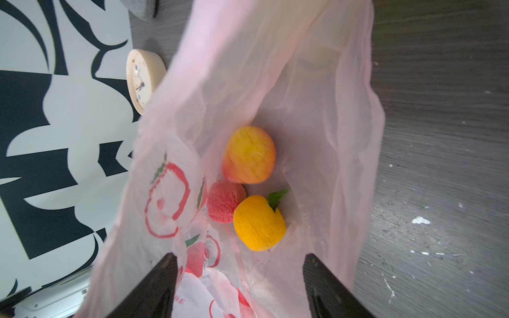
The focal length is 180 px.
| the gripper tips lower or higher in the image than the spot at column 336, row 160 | lower |
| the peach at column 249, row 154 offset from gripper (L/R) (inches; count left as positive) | -0.1 |
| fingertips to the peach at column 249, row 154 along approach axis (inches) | 4.5 |
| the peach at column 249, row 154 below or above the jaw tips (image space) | above |
